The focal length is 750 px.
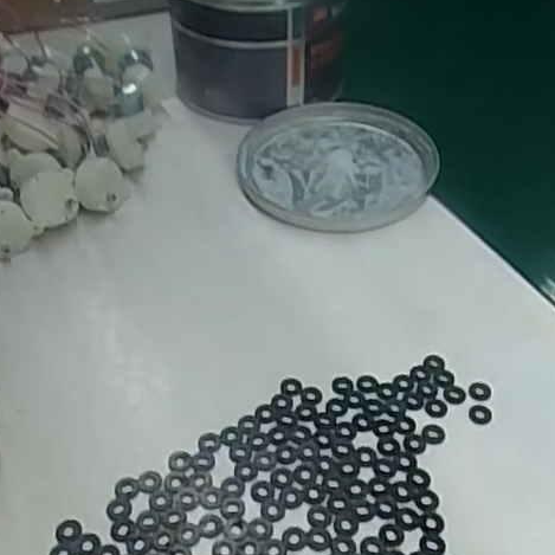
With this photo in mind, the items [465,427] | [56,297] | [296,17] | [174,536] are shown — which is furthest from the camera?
[296,17]

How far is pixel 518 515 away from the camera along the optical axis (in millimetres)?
320

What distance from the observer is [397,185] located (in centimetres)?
49.4

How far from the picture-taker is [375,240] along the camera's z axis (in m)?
0.45

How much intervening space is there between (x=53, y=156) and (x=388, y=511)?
292mm

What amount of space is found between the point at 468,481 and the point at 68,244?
269 millimetres

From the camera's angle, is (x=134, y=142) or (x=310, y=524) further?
(x=134, y=142)

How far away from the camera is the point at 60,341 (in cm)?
39.8

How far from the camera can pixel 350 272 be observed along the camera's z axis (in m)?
0.42

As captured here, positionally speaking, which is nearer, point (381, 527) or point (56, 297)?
point (381, 527)

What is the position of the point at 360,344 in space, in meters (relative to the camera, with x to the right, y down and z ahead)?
(0.042, 0.035, 0.383)

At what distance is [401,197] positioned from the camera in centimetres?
48.5

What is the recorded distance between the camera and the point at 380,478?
0.33 metres

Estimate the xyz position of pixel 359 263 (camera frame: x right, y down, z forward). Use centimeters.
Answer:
(4.7, -0.8, 43.2)

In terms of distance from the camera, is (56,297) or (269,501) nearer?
(269,501)

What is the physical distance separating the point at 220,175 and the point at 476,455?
9.79 inches

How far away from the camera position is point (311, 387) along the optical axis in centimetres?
36.8

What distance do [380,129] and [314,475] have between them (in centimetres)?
28.2

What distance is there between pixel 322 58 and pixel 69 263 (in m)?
0.23

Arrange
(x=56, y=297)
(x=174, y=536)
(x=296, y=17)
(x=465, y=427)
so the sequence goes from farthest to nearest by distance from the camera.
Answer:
(x=296, y=17) > (x=56, y=297) > (x=465, y=427) > (x=174, y=536)

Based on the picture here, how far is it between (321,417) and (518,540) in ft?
0.33

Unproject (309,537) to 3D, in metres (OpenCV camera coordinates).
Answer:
(0.013, 0.109, 0.313)

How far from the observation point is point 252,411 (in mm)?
361
